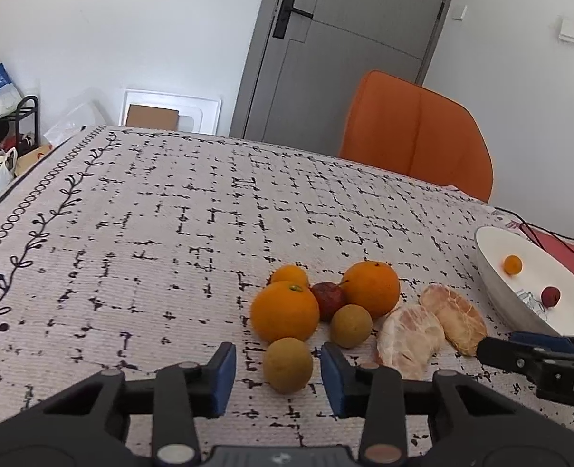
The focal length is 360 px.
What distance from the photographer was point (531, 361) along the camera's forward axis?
6.21 inches

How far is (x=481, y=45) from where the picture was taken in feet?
4.017

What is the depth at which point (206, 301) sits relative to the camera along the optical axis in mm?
210

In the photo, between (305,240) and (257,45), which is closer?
(305,240)

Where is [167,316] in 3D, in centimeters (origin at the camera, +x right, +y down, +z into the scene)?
(-6.8, 4.7, 18.9)

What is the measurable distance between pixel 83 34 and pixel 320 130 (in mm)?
1274

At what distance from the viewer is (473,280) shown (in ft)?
1.079

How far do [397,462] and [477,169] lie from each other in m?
0.947

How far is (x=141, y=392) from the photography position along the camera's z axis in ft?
0.277

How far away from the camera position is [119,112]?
4.931 feet

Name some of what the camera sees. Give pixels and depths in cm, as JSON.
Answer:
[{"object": "coarse woven cloth", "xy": [188, 216], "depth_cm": 28.2}, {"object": "oranges", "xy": [284, 311], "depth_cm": 18.4}]

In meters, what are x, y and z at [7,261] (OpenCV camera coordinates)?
(-0.186, 0.014, 0.181)

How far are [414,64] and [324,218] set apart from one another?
1.660 metres

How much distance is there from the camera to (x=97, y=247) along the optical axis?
0.218 m

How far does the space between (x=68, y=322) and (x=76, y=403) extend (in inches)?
4.40

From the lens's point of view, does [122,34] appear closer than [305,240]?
No

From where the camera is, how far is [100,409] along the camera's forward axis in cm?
6.6
